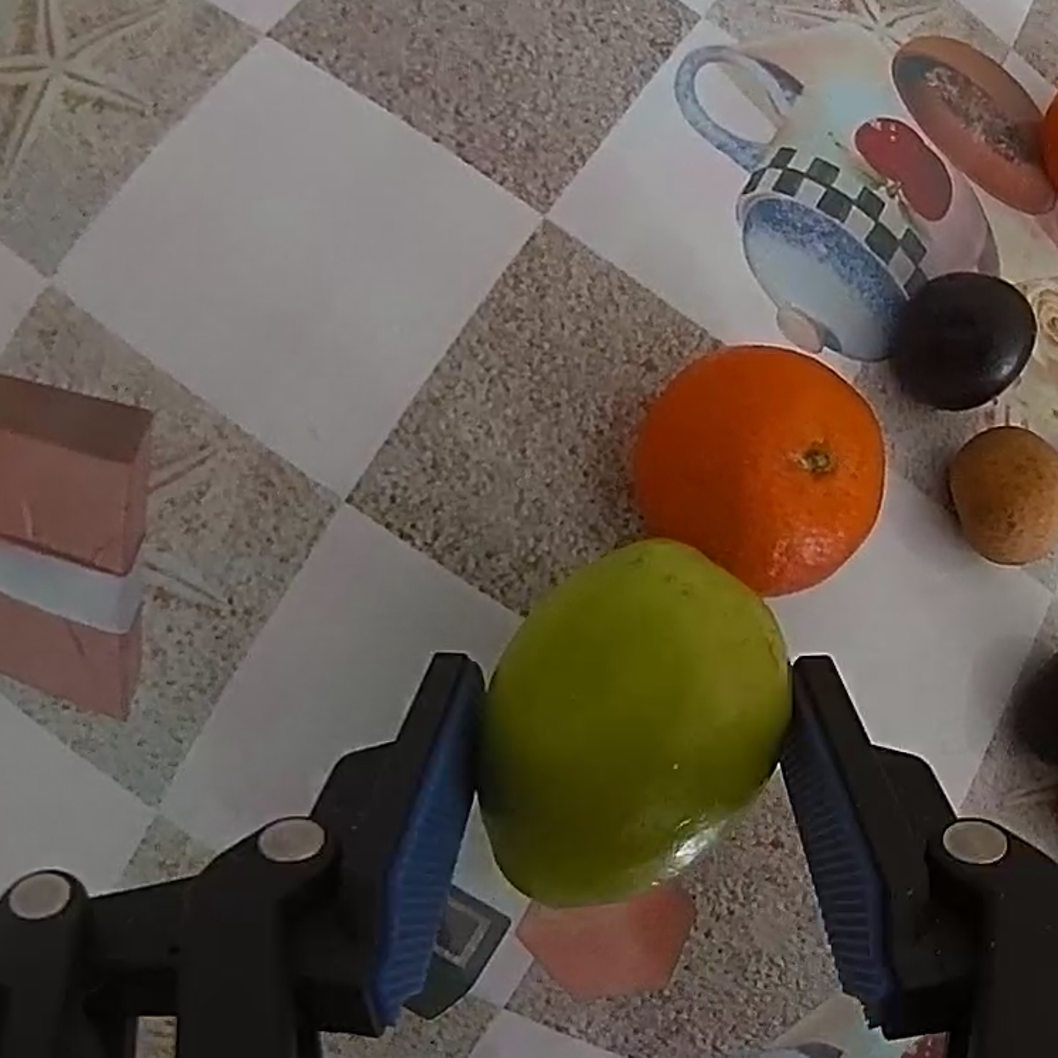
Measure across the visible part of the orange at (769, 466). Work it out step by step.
Physical size ~ 3.9 cm
Edge pixels: (647, 403), (877, 522)
Size in pixels = sqrt((877 - 647)**2 + (522 - 403)**2) = 259 px
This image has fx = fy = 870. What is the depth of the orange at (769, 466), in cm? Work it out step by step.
Distance = focal length * physical size / size in pixels = 870 * 3.9 / 259 = 13.1 cm
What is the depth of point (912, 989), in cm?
6.2
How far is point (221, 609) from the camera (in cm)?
12.4
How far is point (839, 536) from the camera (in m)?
0.125
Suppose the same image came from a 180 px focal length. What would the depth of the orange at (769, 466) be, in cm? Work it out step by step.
Distance = focal length * physical size / size in pixels = 180 * 3.9 / 259 = 2.7 cm
